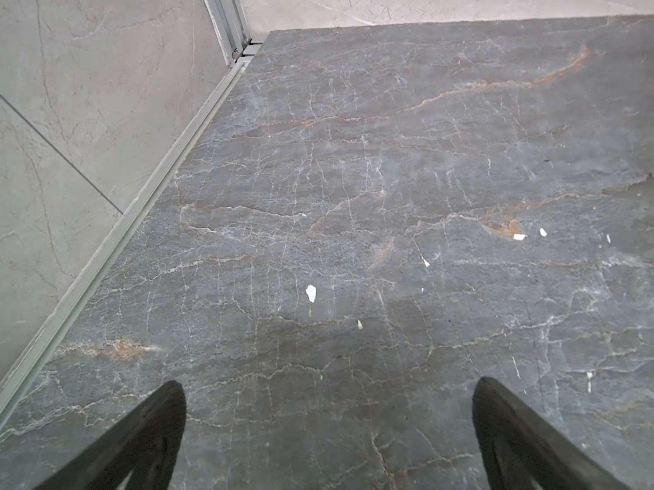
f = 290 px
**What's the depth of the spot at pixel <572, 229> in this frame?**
approximately 18.0 cm

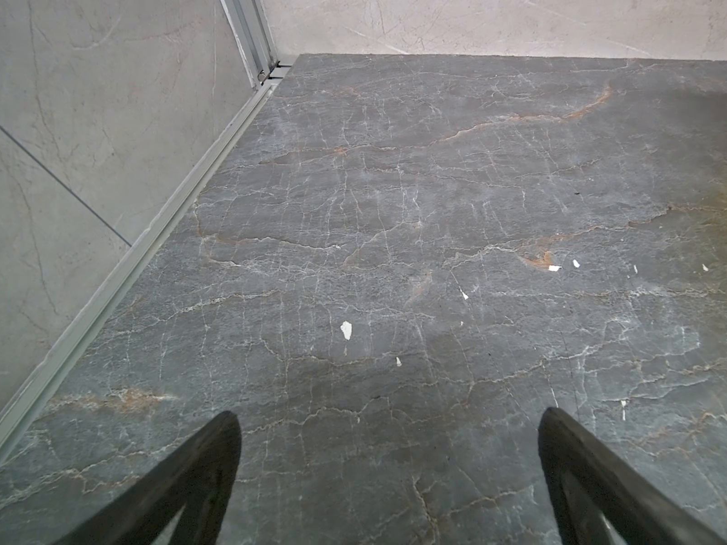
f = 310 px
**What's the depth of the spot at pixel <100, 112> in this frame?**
approximately 27.6 cm

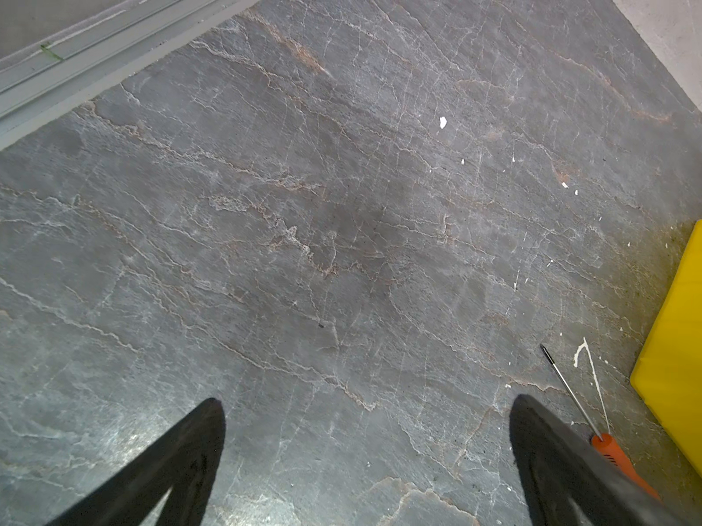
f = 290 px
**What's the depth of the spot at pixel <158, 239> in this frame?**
approximately 16.8 cm

